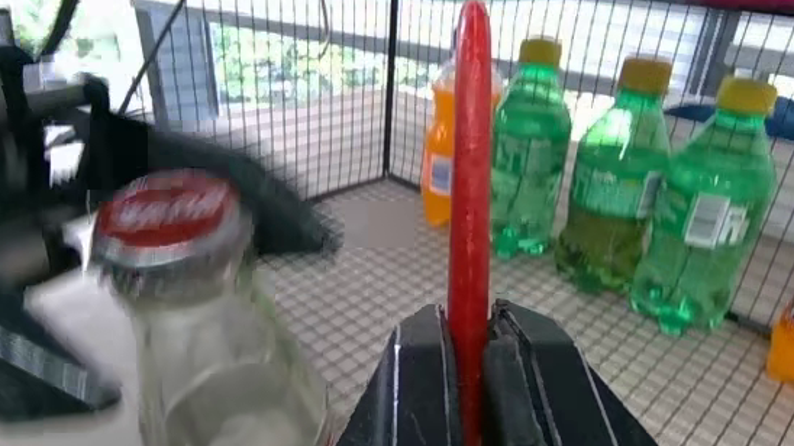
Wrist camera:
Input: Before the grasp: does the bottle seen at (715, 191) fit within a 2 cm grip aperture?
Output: No
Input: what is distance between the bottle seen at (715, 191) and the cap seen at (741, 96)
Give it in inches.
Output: About 2.1 in
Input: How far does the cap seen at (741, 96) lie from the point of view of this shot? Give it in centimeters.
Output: About 31.3 cm
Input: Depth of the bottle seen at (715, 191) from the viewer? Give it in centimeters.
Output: About 31.9 cm
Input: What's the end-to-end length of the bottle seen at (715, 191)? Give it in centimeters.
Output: About 15.8 cm
